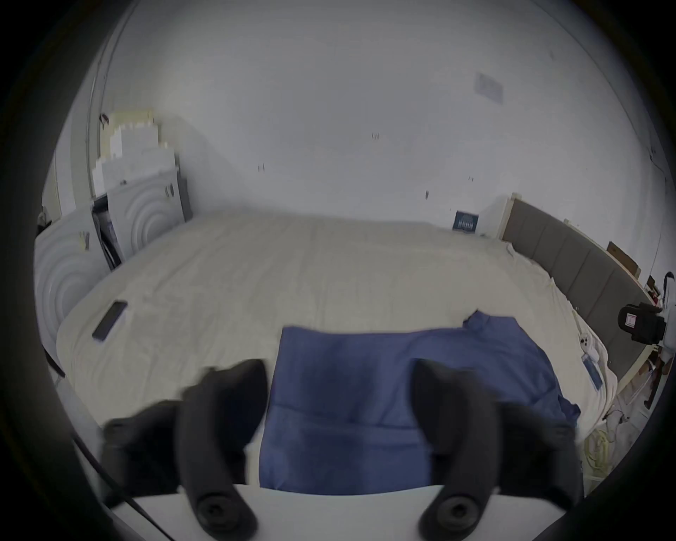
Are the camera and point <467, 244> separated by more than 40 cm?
Yes
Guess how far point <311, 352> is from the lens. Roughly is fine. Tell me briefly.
Looks like 37 cm.
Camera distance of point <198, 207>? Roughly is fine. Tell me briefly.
Maybe 117 cm.
